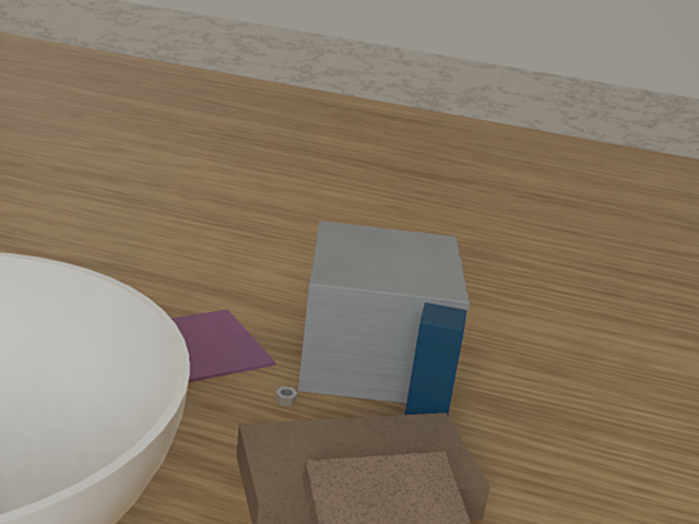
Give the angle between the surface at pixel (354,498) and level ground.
~15°
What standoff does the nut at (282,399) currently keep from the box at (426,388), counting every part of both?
~0.072 m
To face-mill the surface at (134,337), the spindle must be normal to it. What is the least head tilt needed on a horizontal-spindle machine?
~15°
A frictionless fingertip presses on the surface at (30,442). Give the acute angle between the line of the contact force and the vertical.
~38°
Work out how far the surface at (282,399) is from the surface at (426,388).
~0.097 m
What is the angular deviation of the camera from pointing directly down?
~66°
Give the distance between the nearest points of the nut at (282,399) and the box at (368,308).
~0.007 m
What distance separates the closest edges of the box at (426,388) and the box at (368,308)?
~0.004 m
